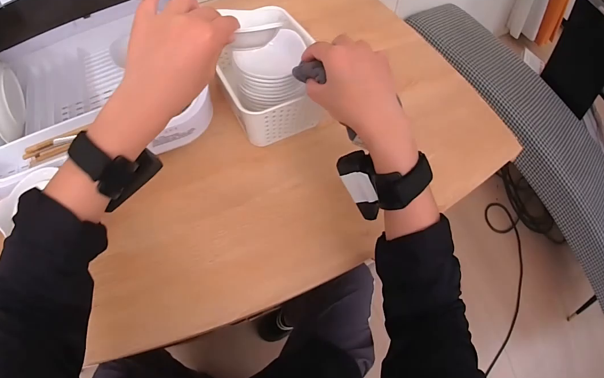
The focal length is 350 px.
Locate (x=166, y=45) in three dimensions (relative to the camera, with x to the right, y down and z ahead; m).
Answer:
(-0.100, -0.109, 0.236)

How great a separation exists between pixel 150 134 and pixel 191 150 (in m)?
0.215

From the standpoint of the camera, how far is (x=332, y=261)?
1.369ft

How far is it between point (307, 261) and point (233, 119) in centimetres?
23.2

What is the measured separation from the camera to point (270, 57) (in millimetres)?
451

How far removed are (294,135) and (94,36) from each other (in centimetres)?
38.5

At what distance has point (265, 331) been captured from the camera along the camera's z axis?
1.106m

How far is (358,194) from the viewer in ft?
1.180

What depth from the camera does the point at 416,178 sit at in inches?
12.14

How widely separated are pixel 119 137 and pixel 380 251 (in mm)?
277

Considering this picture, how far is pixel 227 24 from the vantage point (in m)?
0.277

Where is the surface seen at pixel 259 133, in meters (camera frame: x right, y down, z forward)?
(-0.056, -0.074, 0.458)

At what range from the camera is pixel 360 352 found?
581mm

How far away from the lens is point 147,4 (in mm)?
245

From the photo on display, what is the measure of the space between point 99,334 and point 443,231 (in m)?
0.387

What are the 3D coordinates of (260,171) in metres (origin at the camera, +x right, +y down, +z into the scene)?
(-0.056, -0.024, 0.467)

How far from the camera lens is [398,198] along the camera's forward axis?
11.91 inches
